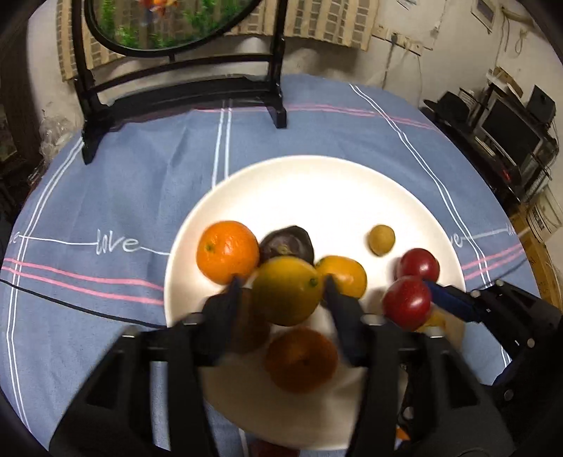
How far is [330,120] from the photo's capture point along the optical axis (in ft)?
1.085

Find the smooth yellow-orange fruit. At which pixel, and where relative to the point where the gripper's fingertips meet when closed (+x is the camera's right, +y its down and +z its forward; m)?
(287, 289), offset (0.003, -0.004, -0.034)

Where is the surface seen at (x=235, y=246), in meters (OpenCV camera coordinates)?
(-0.029, 0.015, 0.134)

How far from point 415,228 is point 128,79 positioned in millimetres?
459

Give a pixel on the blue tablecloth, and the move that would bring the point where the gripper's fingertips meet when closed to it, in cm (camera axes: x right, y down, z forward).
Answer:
(123,183), offset (-19.1, -8.3, 7.7)

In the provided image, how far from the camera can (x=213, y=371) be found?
0.357ft

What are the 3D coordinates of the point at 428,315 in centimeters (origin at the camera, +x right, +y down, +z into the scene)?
(9.6, 6.0, 10.9)

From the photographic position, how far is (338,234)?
0.196 meters

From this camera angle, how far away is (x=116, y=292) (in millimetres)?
141

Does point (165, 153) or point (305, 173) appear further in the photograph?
point (165, 153)

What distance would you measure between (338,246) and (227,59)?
0.319 m

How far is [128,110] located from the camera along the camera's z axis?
0.878 ft

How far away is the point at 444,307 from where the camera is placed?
0.113 meters

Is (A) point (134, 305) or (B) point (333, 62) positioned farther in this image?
(B) point (333, 62)

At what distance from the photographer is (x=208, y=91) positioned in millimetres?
297

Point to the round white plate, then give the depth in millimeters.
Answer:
(316, 183), 216 millimeters

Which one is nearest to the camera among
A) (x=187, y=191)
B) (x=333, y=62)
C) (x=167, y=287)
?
(x=167, y=287)

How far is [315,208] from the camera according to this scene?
20.9 cm

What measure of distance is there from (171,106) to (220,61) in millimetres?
111

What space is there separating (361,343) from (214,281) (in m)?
0.103
